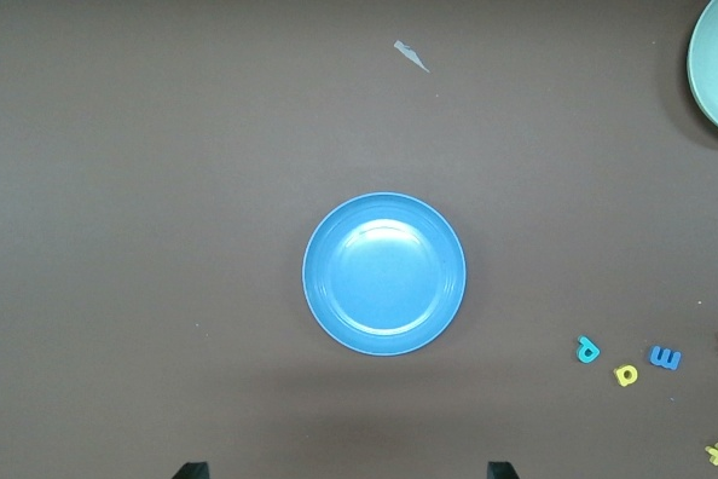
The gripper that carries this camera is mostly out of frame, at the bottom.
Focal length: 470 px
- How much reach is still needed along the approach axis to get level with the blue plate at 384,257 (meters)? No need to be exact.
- Approx. 0.43 meters.
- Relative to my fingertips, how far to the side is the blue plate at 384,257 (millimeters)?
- Estimate: 16 millimeters right.
